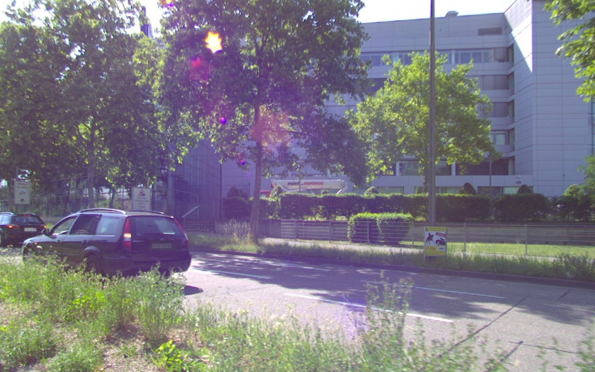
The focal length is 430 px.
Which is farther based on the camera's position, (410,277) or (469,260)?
(469,260)

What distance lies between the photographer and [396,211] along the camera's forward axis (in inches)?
1180

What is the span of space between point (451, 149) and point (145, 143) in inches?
998

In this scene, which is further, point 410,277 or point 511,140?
point 511,140

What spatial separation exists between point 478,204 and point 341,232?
9.24 meters

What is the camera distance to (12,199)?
110 ft

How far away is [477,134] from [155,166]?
78.7 feet

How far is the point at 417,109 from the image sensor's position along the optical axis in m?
39.2

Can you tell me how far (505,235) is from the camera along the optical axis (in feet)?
93.5

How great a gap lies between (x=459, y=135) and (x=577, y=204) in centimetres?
965

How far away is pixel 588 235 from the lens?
2843cm

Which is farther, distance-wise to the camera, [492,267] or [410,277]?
[492,267]

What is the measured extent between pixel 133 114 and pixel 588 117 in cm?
5413

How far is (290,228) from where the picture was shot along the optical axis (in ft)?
95.0

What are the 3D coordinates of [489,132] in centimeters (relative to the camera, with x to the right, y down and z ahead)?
(1651, -449, 3946)

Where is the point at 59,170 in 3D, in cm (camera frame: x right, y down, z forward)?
(-2296, -146, 4014)

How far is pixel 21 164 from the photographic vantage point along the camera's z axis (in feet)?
96.6

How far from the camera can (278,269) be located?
41.0 feet

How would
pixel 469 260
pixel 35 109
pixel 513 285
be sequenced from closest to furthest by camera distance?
pixel 513 285, pixel 469 260, pixel 35 109

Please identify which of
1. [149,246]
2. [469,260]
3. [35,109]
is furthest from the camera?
[35,109]

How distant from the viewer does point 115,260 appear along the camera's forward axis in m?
7.39

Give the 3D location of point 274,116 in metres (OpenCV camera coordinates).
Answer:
(-1.20, -3.41, 21.97)

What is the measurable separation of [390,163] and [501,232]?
9401 mm
